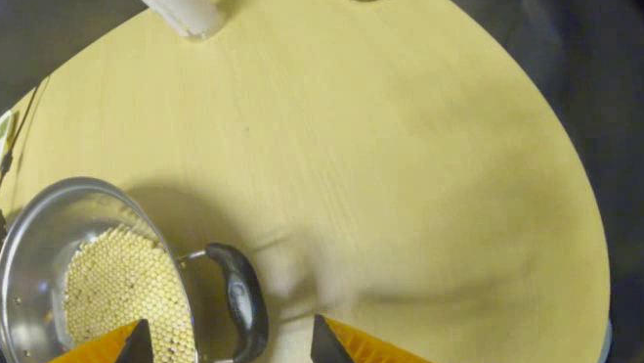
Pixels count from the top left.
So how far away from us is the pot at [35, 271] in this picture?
21.4 centimetres

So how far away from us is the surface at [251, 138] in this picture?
26.4 centimetres

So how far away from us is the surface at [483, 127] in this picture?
22.9 centimetres

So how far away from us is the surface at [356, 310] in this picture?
20.3 centimetres

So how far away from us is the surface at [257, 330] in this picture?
14.2 centimetres

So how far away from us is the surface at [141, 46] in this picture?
35.5 centimetres

